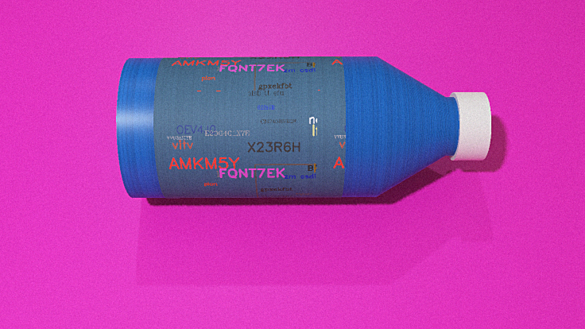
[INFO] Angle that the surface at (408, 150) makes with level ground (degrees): 64
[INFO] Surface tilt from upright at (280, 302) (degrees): 90
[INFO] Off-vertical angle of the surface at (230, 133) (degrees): 49
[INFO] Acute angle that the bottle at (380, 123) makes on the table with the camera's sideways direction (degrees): 0
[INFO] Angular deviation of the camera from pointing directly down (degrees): 32
